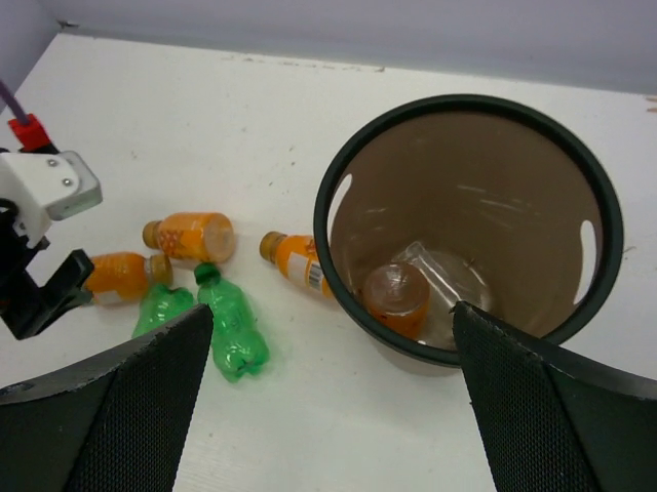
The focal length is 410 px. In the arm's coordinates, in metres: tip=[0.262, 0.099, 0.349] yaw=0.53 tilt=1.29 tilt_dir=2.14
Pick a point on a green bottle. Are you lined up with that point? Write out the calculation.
Green bottle: pixel (240, 353)
Going straight down, the gripper lands at: (377, 386)
Error right in the picture ~ -0.145 m
Error up in the picture ~ 0.030 m
Picture right, in the arm's axes = (cos(yaw), sin(yaw)) = (cos(0.53), sin(0.53)) = (0.863, 0.506)
Picture up, in the arm's axes = (-sin(yaw), cos(yaw)) = (-0.506, 0.863)
Move = error right * picture right + error up * picture up = -0.145 * (0.863, 0.506) + 0.030 * (-0.506, 0.863) = (-0.140, -0.047) m
Goal = tip + move = (0.262, 0.099) + (-0.140, -0.047) = (0.122, 0.052) m
Length of the move = sqrt((-0.140)**2 + (-0.047)**2) = 0.148 m
Lined up (within 0.02 m)? 0.148 >= 0.02, so no
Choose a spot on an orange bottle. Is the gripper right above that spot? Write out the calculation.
Orange bottle: pixel (124, 276)
Going straight down, the gripper lands at: (377, 386)
Error right in the picture ~ -0.304 m
Error up in the picture ~ 0.126 m
Picture right, in the arm's axes = (cos(yaw), sin(yaw)) = (cos(0.53), sin(0.53)) = (0.863, 0.506)
Picture up, in the arm's axes = (-sin(yaw), cos(yaw)) = (-0.506, 0.863)
Move = error right * picture right + error up * picture up = -0.304 * (0.863, 0.506) + 0.126 * (-0.506, 0.863) = (-0.326, -0.045) m
Goal = tip + move = (0.262, 0.099) + (-0.326, -0.045) = (-0.064, 0.054) m
Length of the move = sqrt((-0.326)**2 + (-0.045)**2) = 0.329 m
Lined up (within 0.02 m)? 0.329 >= 0.02, so no
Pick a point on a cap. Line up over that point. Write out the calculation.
Cap: pixel (206, 272)
Going straight down, the gripper lands at: (377, 386)
Error right in the picture ~ -0.210 m
Error up in the picture ~ 0.137 m
Picture right, in the arm's axes = (cos(yaw), sin(yaw)) = (cos(0.53), sin(0.53)) = (0.863, 0.506)
Picture up, in the arm's axes = (-sin(yaw), cos(yaw)) = (-0.506, 0.863)
Move = error right * picture right + error up * picture up = -0.210 * (0.863, 0.506) + 0.137 * (-0.506, 0.863) = (-0.251, 0.012) m
Goal = tip + move = (0.262, 0.099) + (-0.251, 0.012) = (0.011, 0.111) m
Length of the move = sqrt((-0.251)**2 + 0.012**2) = 0.251 m
Lined up before moving (within 0.02 m)? 0.251 >= 0.02, so no
